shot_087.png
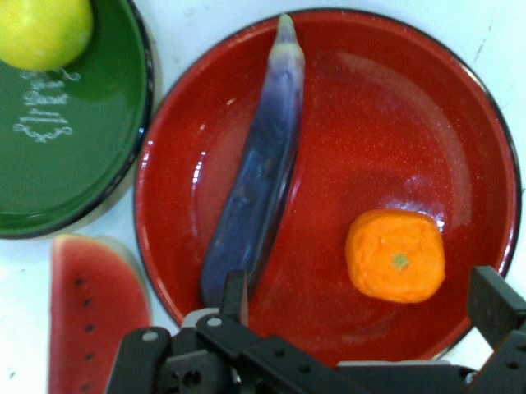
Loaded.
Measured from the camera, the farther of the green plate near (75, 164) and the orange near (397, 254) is the green plate.
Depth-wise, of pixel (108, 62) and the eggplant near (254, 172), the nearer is the eggplant near (254, 172).
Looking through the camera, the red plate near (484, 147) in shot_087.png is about 30.6 centimeters away.
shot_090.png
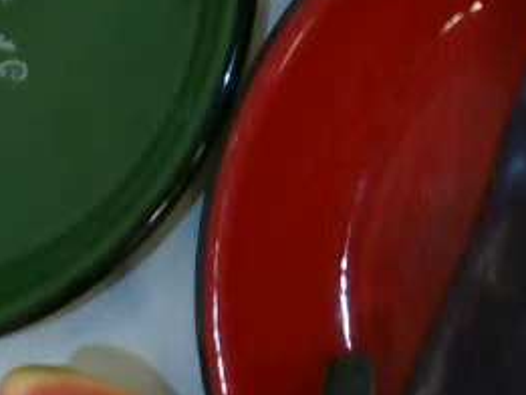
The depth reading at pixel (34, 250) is 37.3 centimeters.
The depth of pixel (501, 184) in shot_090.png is 30.1 centimeters.
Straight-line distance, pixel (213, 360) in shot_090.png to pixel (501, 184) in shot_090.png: 9.0 centimeters.
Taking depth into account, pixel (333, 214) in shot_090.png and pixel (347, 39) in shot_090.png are 5.1 centimeters apart.
